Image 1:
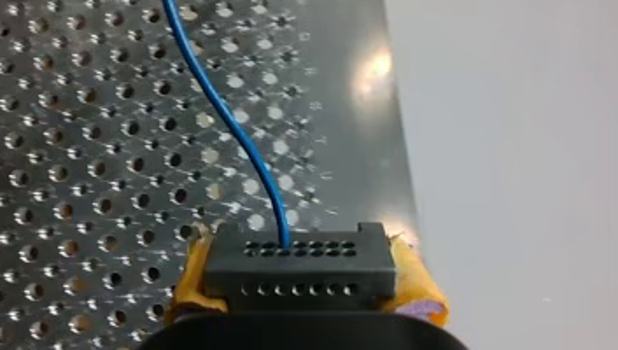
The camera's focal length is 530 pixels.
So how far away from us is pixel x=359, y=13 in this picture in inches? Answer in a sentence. Pixel x=359, y=13 has a depth from the camera of 12.1 inches.
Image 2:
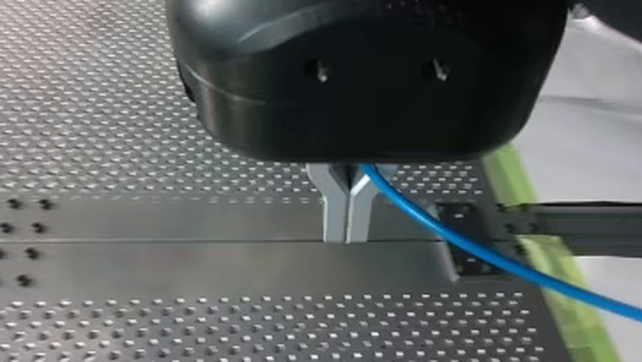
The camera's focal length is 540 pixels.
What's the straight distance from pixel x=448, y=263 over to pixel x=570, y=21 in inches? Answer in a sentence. The distance separating pixel x=448, y=263 and pixel x=570, y=21 is roughly 25.9 inches.
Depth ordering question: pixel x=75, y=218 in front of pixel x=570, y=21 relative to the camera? Yep.
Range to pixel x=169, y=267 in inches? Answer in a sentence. Pixel x=169, y=267 appears at a camera distance of 20.2 inches.
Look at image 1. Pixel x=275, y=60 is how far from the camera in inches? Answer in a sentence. Pixel x=275, y=60 appears at a camera distance of 11.7 inches.
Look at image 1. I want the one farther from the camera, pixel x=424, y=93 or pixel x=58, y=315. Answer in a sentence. Of pixel x=424, y=93 and pixel x=58, y=315, the one with the larger depth is pixel x=424, y=93.
